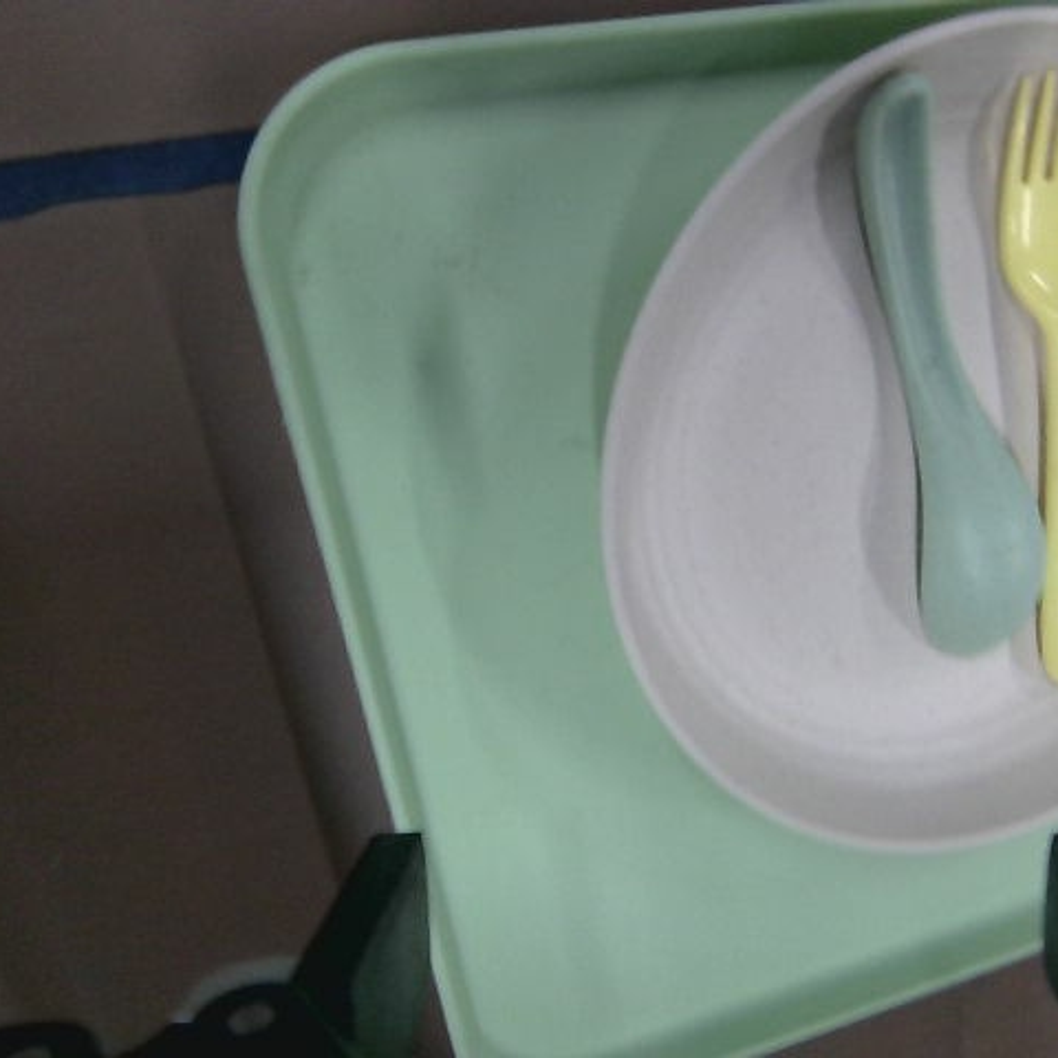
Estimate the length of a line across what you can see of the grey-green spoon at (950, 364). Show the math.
Physical span ≈ 14.7 cm
Edge pixels: (908, 74), (992, 646)
Apparent span = √((992 - 908)² + (646 - 74)²) = 578 px
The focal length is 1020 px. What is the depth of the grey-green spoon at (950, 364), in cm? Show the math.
Depth = focal length · physical span / apparent span = 1020 · 14.7 / 578 = 25.9 cm
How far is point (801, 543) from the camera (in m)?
0.265
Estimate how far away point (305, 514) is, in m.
0.232
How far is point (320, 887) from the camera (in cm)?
25.7
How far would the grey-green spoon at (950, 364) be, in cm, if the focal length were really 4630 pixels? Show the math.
Depth = focal length · physical span / apparent span = 4630 · 14.7 / 578 = 117.8 cm
